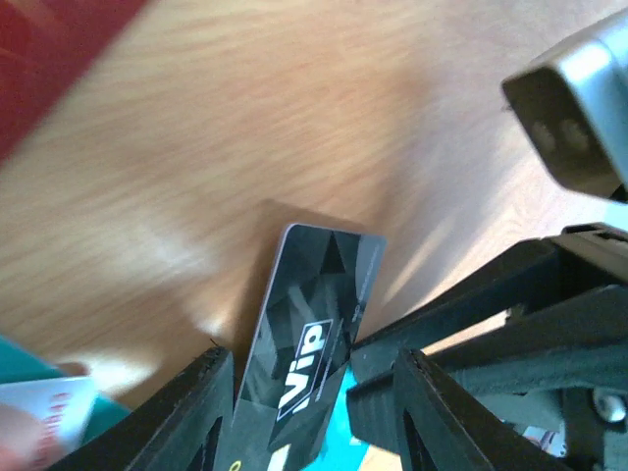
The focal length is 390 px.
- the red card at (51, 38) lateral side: Left
